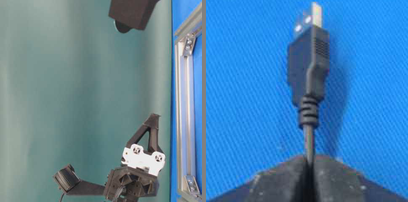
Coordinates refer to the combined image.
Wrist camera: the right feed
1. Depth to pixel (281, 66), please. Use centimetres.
19.0 cm
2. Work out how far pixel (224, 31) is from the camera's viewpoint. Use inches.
7.8 in
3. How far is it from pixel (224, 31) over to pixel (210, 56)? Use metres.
0.012 m
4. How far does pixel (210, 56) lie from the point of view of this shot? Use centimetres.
19.2 cm
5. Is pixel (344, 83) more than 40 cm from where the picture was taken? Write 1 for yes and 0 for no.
0
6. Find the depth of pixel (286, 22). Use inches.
7.9 in
